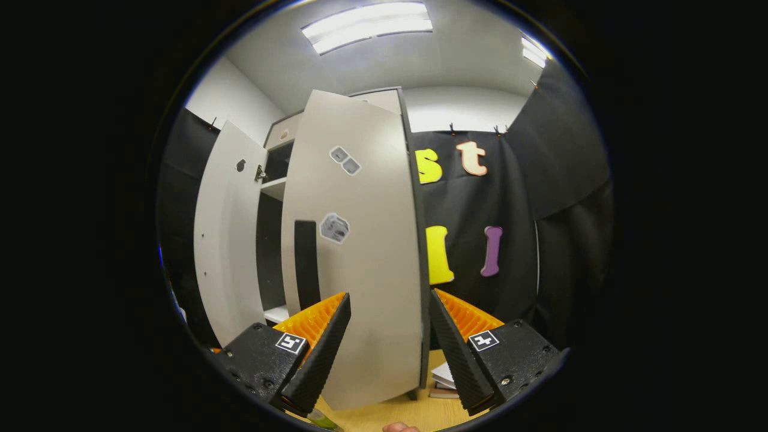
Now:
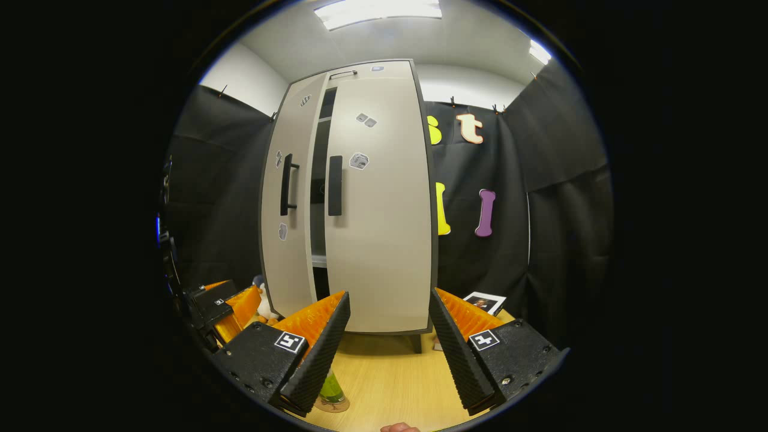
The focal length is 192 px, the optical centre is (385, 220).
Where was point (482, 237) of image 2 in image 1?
[488, 276]
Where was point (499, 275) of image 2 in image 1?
[507, 309]
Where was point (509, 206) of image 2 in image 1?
[516, 239]
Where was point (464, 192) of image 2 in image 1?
[468, 233]
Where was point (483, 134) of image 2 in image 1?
[487, 163]
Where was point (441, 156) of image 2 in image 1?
[442, 194]
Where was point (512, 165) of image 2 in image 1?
[518, 194]
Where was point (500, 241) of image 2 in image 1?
[507, 276]
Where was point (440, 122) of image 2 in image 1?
[439, 155]
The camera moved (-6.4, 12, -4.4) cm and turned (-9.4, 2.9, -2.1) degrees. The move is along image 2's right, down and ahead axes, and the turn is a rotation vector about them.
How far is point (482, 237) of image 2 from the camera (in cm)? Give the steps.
Match in image 1: (488, 276)
Lens distortion: too large to triangulate
Depth: about 126.0 cm
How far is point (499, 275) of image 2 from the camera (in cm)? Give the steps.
Match in image 1: (507, 309)
Lens distortion: too large to triangulate
Depth: about 122.9 cm
